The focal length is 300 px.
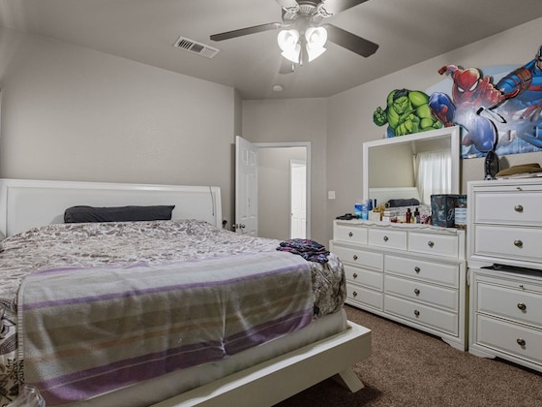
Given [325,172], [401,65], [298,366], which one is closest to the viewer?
[298,366]

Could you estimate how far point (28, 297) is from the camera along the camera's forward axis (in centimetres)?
94

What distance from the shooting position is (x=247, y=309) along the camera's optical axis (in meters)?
1.34

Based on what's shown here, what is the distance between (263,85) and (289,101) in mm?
589

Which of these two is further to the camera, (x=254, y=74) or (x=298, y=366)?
(x=254, y=74)

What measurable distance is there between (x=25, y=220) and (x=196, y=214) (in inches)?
61.8

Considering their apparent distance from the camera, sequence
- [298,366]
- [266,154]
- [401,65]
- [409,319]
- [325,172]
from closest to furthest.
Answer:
[298,366] → [409,319] → [401,65] → [325,172] → [266,154]

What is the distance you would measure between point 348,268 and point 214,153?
6.97ft

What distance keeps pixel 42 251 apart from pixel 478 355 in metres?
3.08

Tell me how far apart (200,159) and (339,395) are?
2.84 metres

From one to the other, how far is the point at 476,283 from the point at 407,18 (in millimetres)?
2130

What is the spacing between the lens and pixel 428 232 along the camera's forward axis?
259 cm

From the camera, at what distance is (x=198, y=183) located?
364 centimetres

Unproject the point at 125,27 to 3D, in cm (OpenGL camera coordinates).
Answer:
(-126, 152, -256)

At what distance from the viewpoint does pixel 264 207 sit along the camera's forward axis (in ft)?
19.1

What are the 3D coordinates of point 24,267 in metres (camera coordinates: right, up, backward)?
(-1.12, -0.29, -1.33)

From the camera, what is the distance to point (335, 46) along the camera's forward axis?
2807 millimetres

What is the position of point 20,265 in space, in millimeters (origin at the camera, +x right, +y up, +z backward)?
(-1193, -293, -1401)

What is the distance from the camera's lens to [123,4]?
2.24m

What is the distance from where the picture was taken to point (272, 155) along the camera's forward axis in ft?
19.2

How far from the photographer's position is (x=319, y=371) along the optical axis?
152cm

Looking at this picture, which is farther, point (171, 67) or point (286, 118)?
point (286, 118)

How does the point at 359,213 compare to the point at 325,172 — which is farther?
the point at 325,172
